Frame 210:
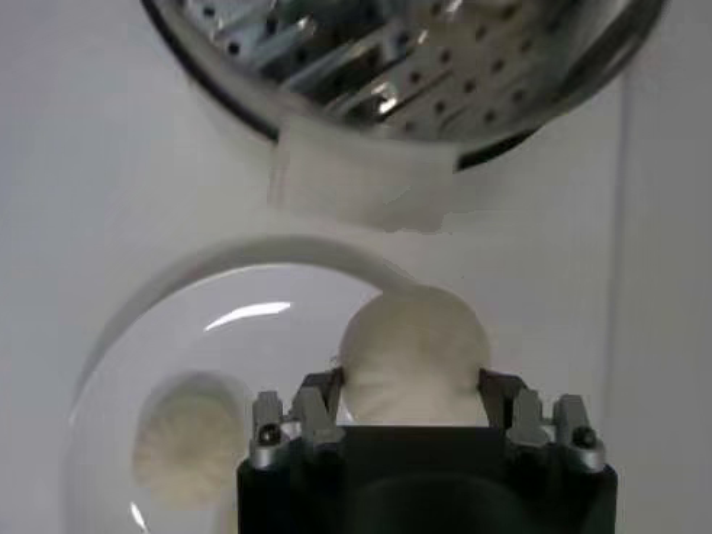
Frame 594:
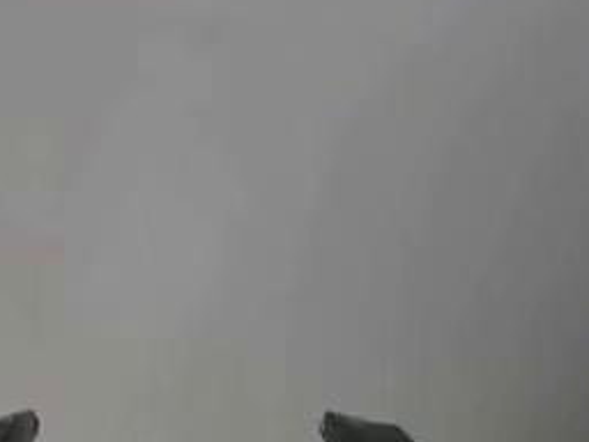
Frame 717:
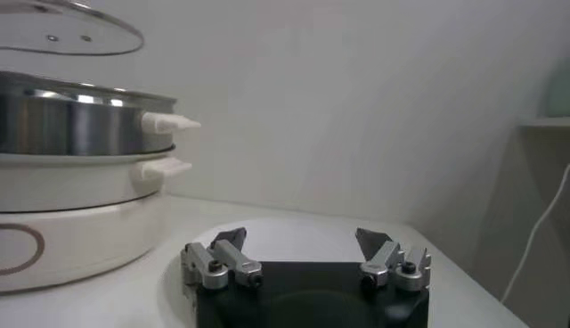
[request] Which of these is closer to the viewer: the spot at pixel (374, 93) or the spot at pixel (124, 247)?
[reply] The spot at pixel (124, 247)
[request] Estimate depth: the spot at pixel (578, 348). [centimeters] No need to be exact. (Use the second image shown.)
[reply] 68 centimeters
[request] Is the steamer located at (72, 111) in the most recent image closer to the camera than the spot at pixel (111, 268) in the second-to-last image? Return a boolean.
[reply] True
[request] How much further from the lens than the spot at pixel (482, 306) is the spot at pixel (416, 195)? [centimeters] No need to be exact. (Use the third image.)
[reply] 32 centimeters
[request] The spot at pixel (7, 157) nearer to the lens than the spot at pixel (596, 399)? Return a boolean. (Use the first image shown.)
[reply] True
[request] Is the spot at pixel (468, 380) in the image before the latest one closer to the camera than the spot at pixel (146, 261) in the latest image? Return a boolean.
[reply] False
